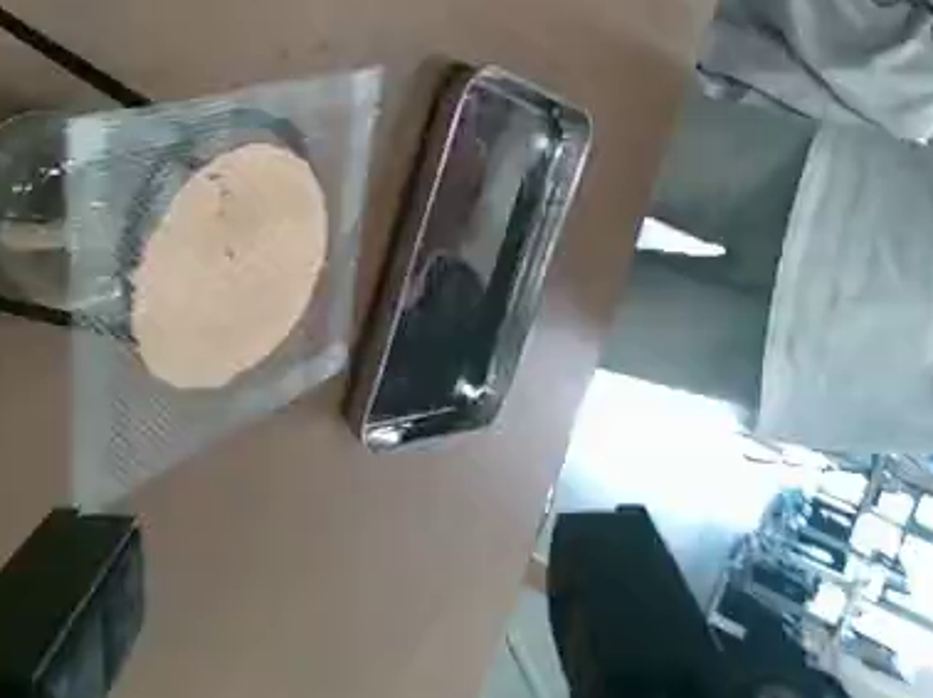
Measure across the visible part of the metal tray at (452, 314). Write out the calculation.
True size ~ 26.7 cm
Opposite edges: (412, 442), (526, 82)
Apparent size = sqrt((526 - 412)**2 + (442 - 82)**2) = 378 px
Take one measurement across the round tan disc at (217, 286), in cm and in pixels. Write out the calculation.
True size ~ 8.1 cm
Opposite edges: (162, 377), (297, 159)
Apparent size = sqrt((297 - 162)**2 + (377 - 159)**2) = 256 px
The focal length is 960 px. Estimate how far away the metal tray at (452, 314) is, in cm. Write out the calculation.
Depth = focal length * true size / apparent size = 960 * 26.7 / 378 = 67.8 cm
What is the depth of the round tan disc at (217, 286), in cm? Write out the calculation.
Depth = focal length * true size / apparent size = 960 * 8.1 / 256 = 30.4 cm
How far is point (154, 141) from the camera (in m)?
0.264
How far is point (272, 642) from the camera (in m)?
0.632
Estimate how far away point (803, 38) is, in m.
1.600
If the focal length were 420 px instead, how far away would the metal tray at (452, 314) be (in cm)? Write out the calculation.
Depth = focal length * true size / apparent size = 420 * 26.7 / 378 = 29.7 cm
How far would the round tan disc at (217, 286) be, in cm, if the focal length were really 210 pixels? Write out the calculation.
Depth = focal length * true size / apparent size = 210 * 8.1 / 256 = 6.6 cm
